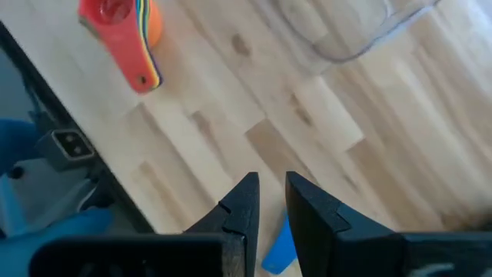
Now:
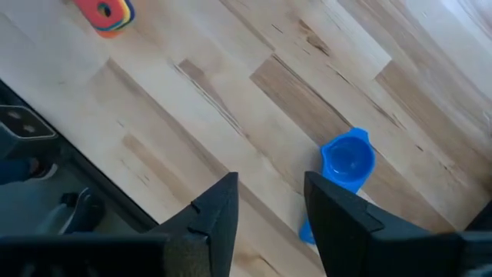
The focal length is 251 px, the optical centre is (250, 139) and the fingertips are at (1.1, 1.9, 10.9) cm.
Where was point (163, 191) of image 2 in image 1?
[162, 209]
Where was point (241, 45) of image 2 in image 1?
[241, 108]
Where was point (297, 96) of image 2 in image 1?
[279, 155]
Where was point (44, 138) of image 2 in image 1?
[85, 156]
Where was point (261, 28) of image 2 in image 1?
[261, 97]
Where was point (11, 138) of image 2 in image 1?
[65, 158]
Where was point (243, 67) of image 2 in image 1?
[240, 125]
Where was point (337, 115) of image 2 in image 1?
[309, 175]
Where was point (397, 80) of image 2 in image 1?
[365, 155]
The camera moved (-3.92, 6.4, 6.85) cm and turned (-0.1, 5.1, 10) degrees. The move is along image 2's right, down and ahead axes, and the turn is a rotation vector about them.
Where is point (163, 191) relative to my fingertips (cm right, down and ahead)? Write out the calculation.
Match in image 1: (162, 209)
Lens distortion: small
With the camera's turn undone = (162, 209) rotated by (0.1, -5.1, -10) degrees = (150, 228)
Disparity in y = 228 − 191 = 37 px
Pixels from centre = 228 − 139 = 89 px
Depth = (focal length × move down − pixels from centre × move ahead) / disparity = (251 × 6.4 − 89 × 6.85) / 37 = (1606.4 − 609.65) / 37 = 996.75 / 37 = 26.9 cm
Right of the camera ≈ -9.5 cm
Down from the camera ≈ 5.7 cm
From the fingertips = (right, down, depth) − fingertips = (-9.5, 5.7, 26.9) − (1.1, 1.9, 10.9) = (-10.6, 3.8, 16.0) cm
If I closed now, would that point be between the fingertips? no
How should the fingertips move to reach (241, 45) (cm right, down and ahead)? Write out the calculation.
Match in image 1: (241, 108)
Lens distortion: small
With the camera's turn undone = (241, 108) rotated by (0.1, -5.1, -10) degrees = (213, 111)
Disparity in y = 111 − 45 = 66 px
Pixels from centre = 111 − 139 = -28 px
Depth = (focal length × move down − pixels from centre × move ahead) / disparity = (251 × 6.4 − (-28) × 6.85) / 66 = (1606.4 − (-191.8)) / 66 = 1798.2 / 66 = 27.2 cm
Right of the camera = (x − centre x) × depth / focal length = (241 − 250) × 27.2 / 251 = -1.0 cm
Down from the camera = (y − centre y) × depth / focal length = (45 − 139) × 27.2 / 251 = -10.2 cm
From the fingertips = (right, down, depth) − fingertips = (-1.0, -10.2, 27.2) − (1.1, 1.9, 10.9) = (-2.1, -12.1, 16.3) cm
If I closed now, would that point be between the fingertips? no
